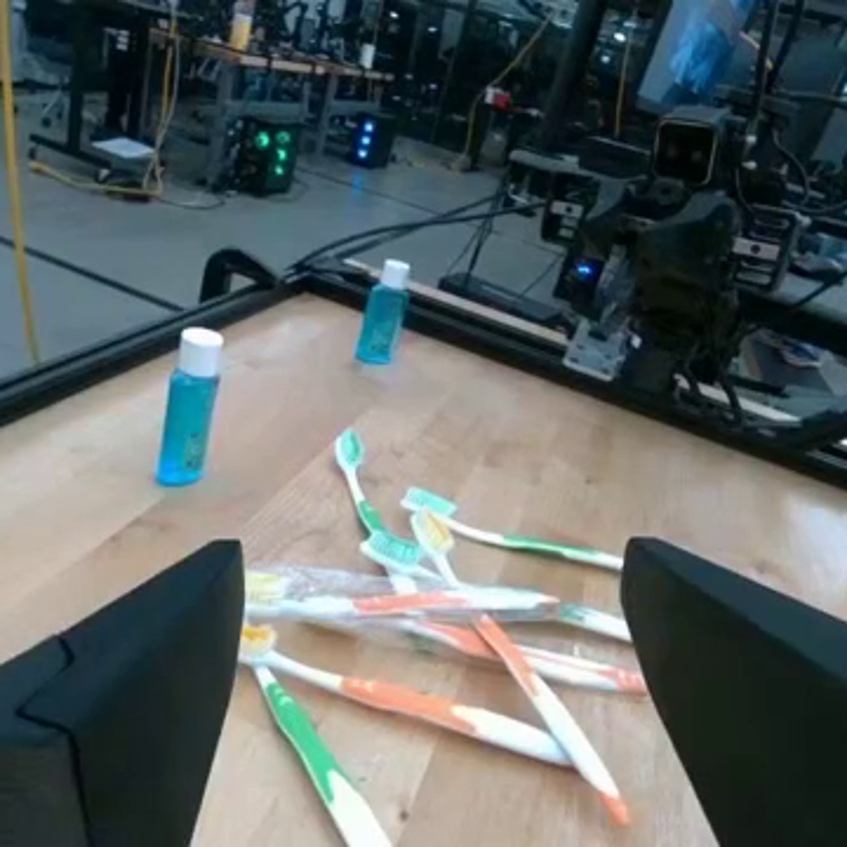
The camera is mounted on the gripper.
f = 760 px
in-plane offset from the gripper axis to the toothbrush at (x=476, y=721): Right: 4.0 cm, down: 17.4 cm
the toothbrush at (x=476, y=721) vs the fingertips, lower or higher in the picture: Lower
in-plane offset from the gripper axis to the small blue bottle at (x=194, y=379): Left: 10.1 cm, down: 6.0 cm
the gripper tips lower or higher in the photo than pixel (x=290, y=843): Higher
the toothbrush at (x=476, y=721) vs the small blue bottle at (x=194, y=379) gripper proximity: The toothbrush
